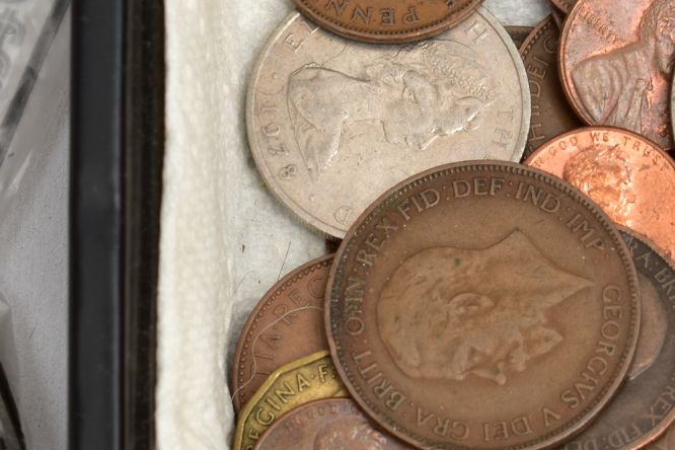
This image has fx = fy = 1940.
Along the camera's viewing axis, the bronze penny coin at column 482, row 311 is 19 centimeters out.
